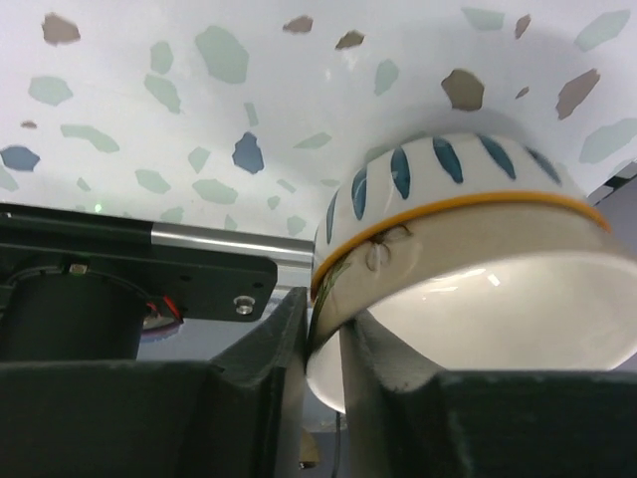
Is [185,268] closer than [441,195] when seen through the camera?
No

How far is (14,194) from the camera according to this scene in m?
0.168

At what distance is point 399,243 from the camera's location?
0.369 ft

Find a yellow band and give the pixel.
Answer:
(474, 199)

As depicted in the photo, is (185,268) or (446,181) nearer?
(446,181)

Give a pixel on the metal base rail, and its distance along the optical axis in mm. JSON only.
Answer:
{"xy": [200, 240], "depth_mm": 204}

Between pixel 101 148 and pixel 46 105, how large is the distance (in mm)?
22

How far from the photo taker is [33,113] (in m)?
0.135

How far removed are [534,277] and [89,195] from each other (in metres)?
0.201

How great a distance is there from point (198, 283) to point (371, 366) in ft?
0.576

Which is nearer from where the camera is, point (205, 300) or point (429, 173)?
point (429, 173)

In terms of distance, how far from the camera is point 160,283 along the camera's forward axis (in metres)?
0.225

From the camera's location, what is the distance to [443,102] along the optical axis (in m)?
0.143

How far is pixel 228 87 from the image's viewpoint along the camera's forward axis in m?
0.132

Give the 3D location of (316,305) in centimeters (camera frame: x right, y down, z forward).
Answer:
(-0.3, 2.0, 13.0)

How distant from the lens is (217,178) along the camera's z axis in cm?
16.9

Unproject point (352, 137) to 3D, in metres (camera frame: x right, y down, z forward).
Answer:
(0.010, -0.042, 0.155)

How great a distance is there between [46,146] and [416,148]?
0.455 ft

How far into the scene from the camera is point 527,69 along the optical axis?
13.4 cm
